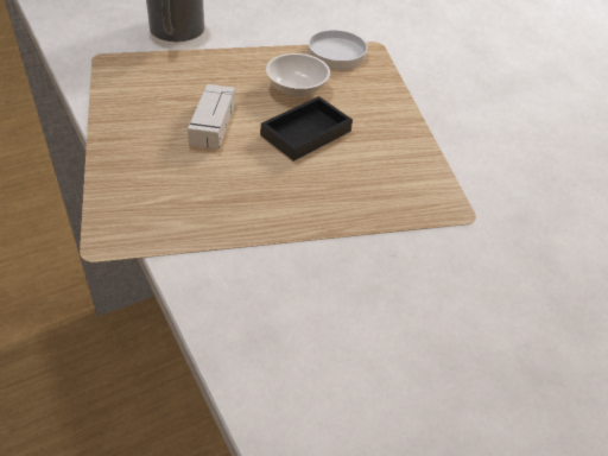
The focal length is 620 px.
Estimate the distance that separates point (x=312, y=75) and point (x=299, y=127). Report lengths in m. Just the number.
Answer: 0.106
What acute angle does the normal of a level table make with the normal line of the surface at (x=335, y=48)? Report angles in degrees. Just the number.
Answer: 0
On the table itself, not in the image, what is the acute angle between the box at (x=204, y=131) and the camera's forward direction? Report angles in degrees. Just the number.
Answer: 4
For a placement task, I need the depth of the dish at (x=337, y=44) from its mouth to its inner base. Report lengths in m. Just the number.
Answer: 0.011
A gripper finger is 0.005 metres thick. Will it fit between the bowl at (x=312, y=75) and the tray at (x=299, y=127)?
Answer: yes
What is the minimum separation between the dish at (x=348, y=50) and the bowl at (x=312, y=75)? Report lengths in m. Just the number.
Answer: 0.024
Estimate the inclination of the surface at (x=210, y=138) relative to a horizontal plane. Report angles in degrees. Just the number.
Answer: 89
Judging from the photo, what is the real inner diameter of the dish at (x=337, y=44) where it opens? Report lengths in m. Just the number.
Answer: 0.077
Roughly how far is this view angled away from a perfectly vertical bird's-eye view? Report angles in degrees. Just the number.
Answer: 44
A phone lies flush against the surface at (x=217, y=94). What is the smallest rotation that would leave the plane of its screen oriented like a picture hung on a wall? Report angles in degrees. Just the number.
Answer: 90
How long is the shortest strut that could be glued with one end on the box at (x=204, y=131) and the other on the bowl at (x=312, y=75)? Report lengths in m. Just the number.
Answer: 0.047
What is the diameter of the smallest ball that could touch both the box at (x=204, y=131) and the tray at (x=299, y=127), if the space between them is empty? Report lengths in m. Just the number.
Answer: 0.040
